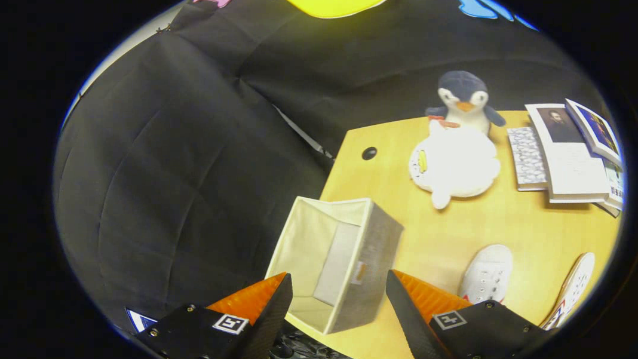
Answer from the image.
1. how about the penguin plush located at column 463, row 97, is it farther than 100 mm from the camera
yes
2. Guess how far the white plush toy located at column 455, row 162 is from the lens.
Roughly 296 mm from the viewpoint.
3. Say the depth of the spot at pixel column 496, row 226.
254 mm.
